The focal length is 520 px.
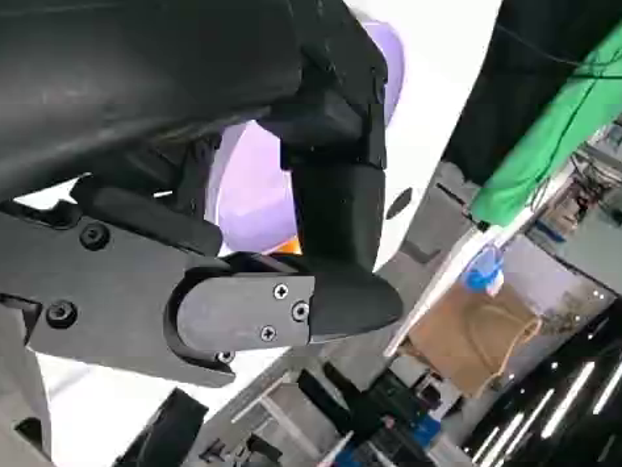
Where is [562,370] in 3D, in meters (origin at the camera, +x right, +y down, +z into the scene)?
(2.910, 1.593, 5.973)

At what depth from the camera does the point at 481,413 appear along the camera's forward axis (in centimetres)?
650.7

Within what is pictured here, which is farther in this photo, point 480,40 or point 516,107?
point 516,107

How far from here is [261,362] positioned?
0.72 m

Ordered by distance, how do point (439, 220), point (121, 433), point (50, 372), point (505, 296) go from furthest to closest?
point (505, 296) > point (439, 220) > point (121, 433) > point (50, 372)

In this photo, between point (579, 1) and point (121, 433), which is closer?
point (121, 433)

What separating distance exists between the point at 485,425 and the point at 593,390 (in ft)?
4.81

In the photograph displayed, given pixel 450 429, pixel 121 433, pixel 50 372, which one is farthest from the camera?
pixel 450 429

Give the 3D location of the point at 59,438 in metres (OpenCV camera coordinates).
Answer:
(-0.211, 0.173, 0.432)

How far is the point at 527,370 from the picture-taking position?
643.3 centimetres

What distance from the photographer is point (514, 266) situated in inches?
254.25

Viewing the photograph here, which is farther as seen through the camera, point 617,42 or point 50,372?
point 617,42

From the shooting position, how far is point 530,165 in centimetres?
85.5

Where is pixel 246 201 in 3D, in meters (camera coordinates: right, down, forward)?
(-0.049, -0.024, 0.396)

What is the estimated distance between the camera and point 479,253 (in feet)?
4.28

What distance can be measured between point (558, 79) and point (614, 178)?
76.0cm

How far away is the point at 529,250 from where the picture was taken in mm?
6460

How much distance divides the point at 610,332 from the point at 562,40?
600.0 cm

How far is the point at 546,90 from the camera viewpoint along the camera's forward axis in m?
0.77

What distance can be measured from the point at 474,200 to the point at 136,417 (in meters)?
0.69

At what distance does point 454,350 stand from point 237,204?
112.2 centimetres

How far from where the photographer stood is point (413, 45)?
0.45 meters

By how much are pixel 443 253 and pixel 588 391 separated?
525.3 centimetres
